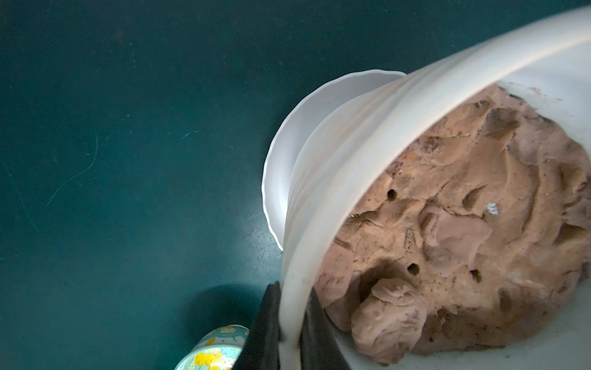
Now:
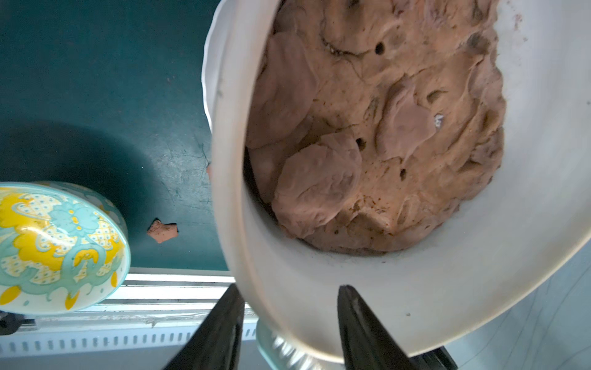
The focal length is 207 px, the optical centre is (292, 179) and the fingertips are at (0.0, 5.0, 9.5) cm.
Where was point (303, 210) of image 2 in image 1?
[384, 347]
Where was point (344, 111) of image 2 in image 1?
[383, 255]
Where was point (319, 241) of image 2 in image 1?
[418, 349]
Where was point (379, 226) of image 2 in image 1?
[480, 321]
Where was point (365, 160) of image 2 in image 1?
[425, 281]
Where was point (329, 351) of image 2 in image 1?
out of view
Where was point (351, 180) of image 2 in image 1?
[416, 315]
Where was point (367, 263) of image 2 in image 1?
[486, 362]
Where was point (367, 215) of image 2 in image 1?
[459, 314]
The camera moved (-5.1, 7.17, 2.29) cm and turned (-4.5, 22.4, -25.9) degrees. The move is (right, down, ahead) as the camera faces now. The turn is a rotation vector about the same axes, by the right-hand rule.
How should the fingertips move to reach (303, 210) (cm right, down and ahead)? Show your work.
In image 1: (384, 347)
Lens distortion: small, but non-square pixels can throw off triangulation
Depth by eye ≈ 11.5 cm
Right of the camera = (x − centre x) × depth / focal length = (303 − 292) × 11.5 / 207 = 0.6 cm
Down from the camera = (y − centre y) × depth / focal length = (210 − 179) × 11.5 / 207 = 1.7 cm
Offset = (right, down, depth) − fingertips = (0.6, 1.7, 11.5) − (0.0, 5.0, 9.5) = (0.6, -3.3, 2.0) cm
Between the fingers? no
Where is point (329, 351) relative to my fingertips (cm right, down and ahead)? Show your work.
In image 1: out of view, so can't triangulate
Depth by eye ≈ 9.6 cm
Right of the camera ≈ 1.7 cm
Down from the camera ≈ 7.5 cm
Offset = (right, down, depth) − fingertips = (1.7, 7.5, 9.6) − (0.0, 5.0, 9.5) = (1.7, 2.5, 0.1) cm
Between the fingers? no
